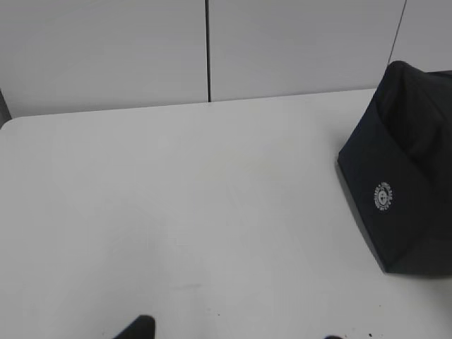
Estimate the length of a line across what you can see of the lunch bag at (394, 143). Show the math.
Real size: about 25.2 cm
Opposite edges: (394, 61), (394, 273)
Size in the image = 273 - 61 = 212 px
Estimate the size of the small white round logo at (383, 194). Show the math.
Real size: about 3.3 cm
Opposite edges: (383, 182), (383, 210)
Size in the image = 210 - 182 = 28 px
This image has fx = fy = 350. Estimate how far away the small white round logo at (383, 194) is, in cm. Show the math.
Depth = focal length * real size / size in the image = 350 * 3.3 / 28 = 41.2 cm
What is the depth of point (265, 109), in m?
0.698
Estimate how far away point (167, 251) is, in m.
0.445
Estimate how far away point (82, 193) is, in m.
0.523
